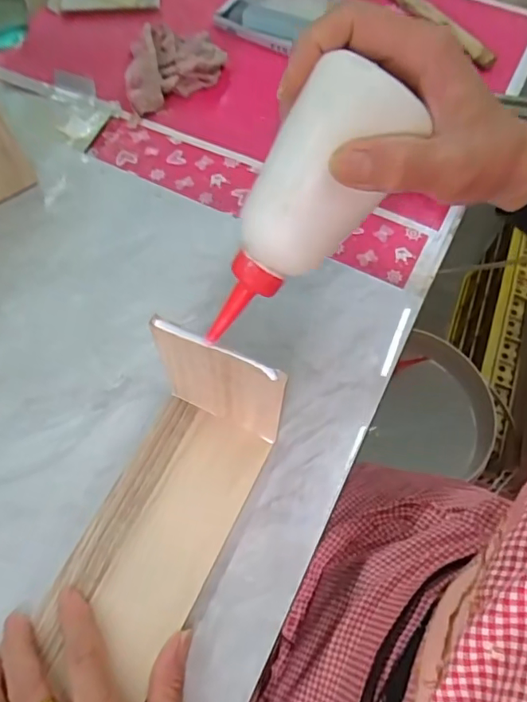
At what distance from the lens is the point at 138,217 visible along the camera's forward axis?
491 millimetres

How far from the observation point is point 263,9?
64.9 cm

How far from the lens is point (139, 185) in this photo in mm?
507

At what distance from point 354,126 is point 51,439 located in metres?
0.301

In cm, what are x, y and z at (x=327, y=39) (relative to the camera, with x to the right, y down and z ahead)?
(2.8, -13.9, 23.7)

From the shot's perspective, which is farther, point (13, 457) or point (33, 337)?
point (33, 337)

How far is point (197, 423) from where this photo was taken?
0.398m

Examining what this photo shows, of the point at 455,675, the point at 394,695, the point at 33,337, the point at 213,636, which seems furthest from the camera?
the point at 33,337

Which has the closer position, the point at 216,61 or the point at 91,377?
the point at 91,377

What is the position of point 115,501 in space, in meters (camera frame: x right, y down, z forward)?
(-0.104, 0.105, 0.372)

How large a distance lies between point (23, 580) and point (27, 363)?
16.0 cm

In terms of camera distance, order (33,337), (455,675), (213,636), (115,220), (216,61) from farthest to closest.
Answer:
(216,61), (115,220), (33,337), (213,636), (455,675)

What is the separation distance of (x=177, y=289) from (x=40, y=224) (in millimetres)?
146

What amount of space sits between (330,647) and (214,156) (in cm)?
45.9

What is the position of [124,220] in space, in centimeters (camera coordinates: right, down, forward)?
(-12.7, -12.0, 48.9)

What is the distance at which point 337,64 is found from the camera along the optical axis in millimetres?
233

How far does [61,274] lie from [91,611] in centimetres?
27.6

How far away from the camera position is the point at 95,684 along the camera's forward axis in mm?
291

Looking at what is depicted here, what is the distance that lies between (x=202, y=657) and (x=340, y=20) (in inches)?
14.08

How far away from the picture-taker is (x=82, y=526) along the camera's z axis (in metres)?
0.364

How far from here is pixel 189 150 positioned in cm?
55.8

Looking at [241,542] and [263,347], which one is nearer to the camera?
[241,542]

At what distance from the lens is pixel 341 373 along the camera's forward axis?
16.82 inches
